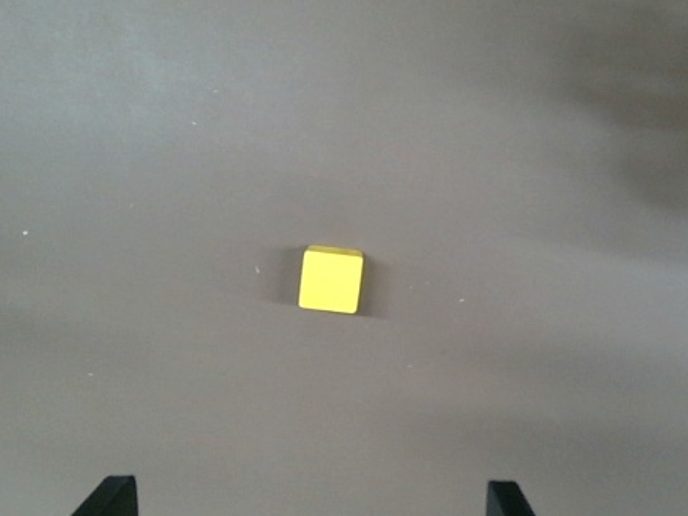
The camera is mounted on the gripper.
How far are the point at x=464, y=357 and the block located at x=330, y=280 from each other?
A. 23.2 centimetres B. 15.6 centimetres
B
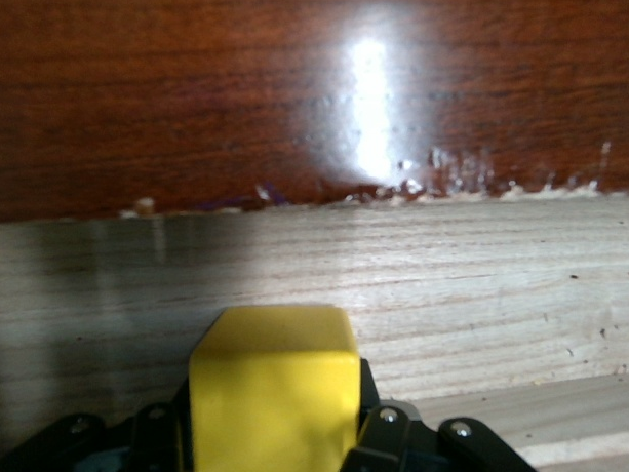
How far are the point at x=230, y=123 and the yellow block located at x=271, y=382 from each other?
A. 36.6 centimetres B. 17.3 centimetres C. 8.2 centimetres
C
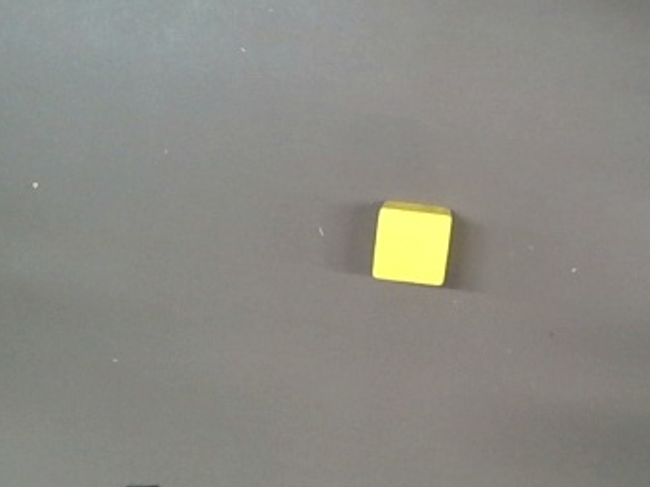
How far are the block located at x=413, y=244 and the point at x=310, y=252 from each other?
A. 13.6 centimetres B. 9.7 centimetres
B
